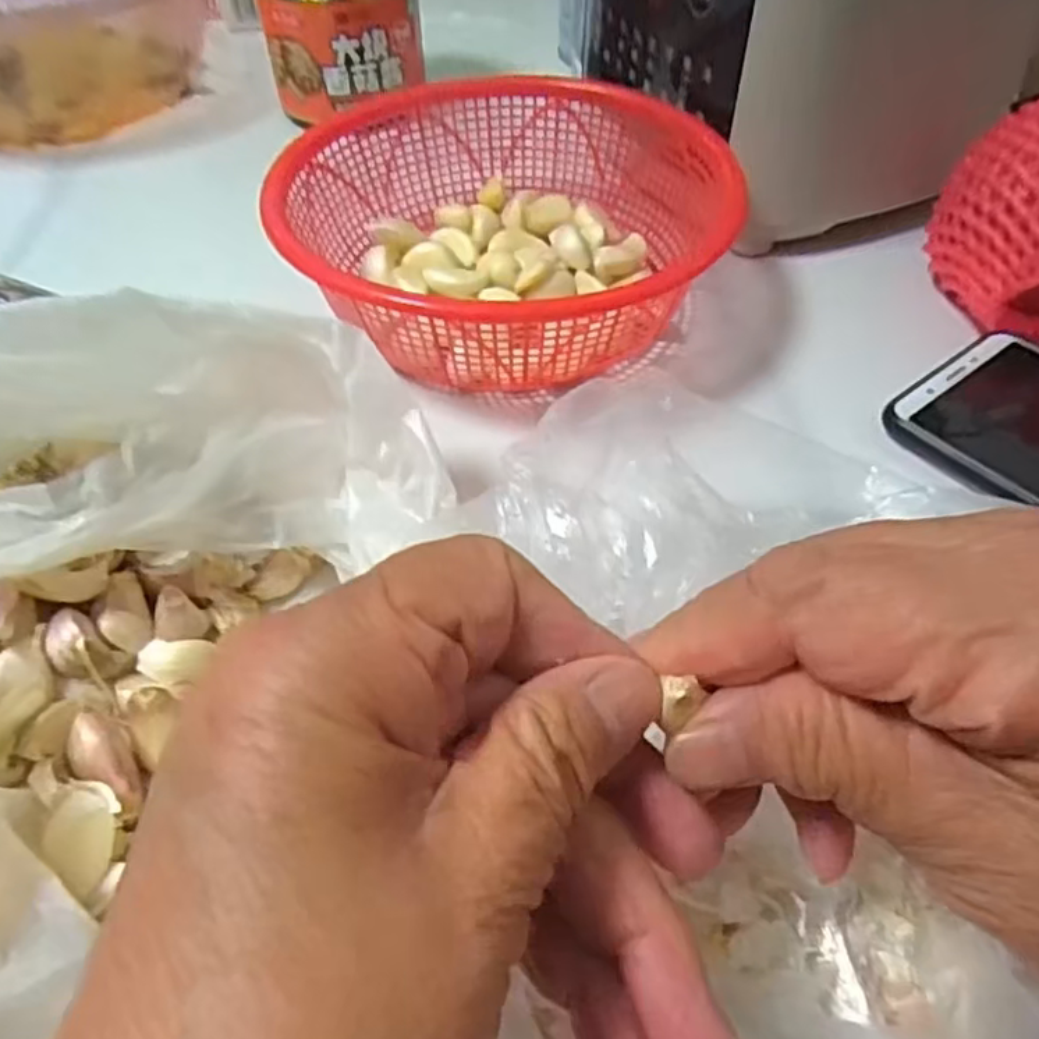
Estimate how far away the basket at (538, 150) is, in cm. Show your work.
Opposite edges: (257, 208), (747, 208)
Actual size: about 20.1 cm
Apparent size = 747 - 257 = 490 px
Focal length: about 830 px
Distance = focal length * actual size / apparent size = 830 * 20.1 / 490 = 34.0 cm
